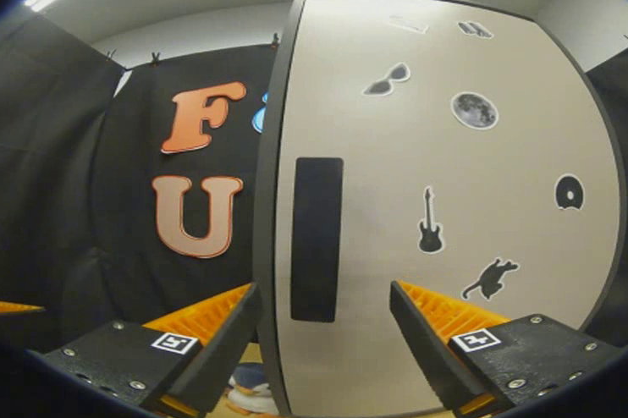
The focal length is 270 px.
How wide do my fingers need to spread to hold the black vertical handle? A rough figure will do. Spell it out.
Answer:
four centimetres
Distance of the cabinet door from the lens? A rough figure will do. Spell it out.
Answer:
twenty centimetres
